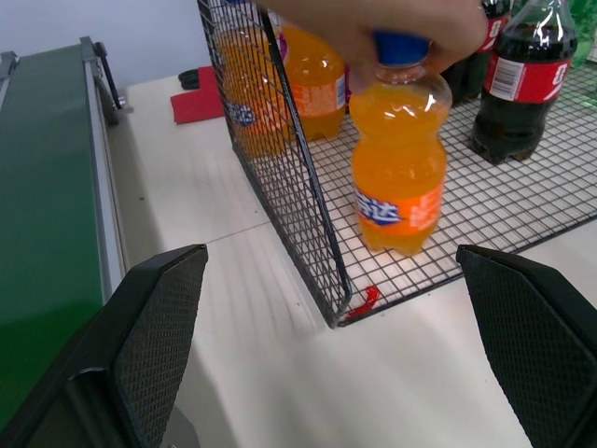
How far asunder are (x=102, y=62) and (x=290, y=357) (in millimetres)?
466

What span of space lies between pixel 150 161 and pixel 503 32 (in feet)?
1.23

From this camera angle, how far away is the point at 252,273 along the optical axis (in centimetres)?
30.3

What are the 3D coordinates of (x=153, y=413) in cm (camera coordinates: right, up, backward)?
(-2.6, -3.4, -6.7)

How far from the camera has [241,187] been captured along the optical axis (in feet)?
1.26

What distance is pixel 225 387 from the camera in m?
0.24

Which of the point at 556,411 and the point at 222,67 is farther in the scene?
the point at 222,67

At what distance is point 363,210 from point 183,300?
0.20 m

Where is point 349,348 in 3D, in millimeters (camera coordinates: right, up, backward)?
(35, -83, -249)

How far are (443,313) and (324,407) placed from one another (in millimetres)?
106

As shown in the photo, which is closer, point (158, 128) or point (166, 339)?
point (166, 339)

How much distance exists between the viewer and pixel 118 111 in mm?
521

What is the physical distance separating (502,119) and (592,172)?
11.1cm

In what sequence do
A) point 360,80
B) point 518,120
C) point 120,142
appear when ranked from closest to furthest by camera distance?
point 360,80 < point 518,120 < point 120,142

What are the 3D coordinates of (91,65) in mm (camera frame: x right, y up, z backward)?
(-255, 198, -452)

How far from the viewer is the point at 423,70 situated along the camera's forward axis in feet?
0.65

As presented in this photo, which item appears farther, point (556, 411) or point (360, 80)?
point (360, 80)

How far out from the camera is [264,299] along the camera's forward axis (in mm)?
284

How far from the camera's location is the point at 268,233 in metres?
0.33

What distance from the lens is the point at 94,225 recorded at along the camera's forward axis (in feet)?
0.70

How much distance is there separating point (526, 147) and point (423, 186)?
17.7 cm

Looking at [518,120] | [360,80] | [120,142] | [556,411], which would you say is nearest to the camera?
[556,411]

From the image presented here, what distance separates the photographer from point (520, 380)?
0.246ft
